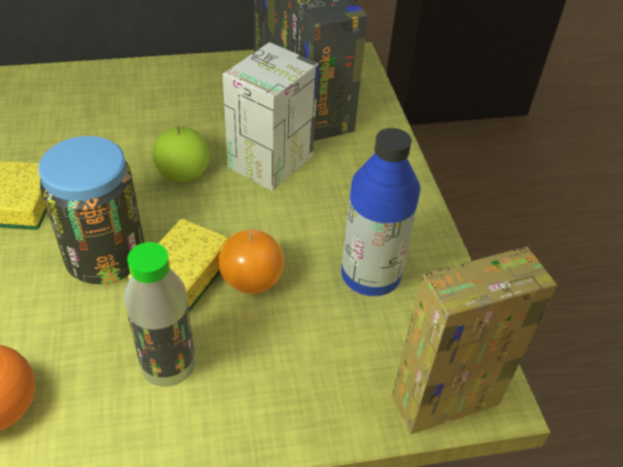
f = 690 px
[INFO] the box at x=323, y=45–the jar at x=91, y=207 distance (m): 0.314
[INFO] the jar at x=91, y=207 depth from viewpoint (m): 0.598
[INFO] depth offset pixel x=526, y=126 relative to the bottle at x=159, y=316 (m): 1.500
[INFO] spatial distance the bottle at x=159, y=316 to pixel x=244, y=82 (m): 0.282
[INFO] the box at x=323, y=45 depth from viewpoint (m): 0.751
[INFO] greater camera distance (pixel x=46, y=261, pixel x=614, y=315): pixel x=614, y=315
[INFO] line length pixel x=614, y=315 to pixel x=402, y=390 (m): 1.158
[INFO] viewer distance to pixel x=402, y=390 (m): 0.577
